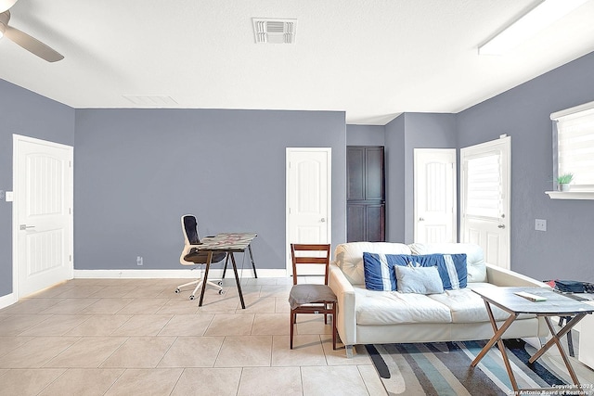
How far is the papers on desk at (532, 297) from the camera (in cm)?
227.5
